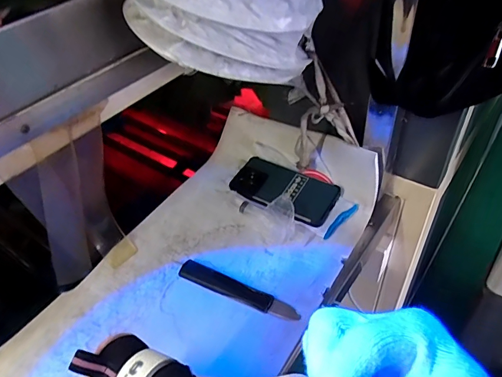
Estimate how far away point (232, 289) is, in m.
0.51
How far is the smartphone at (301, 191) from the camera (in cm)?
62.0
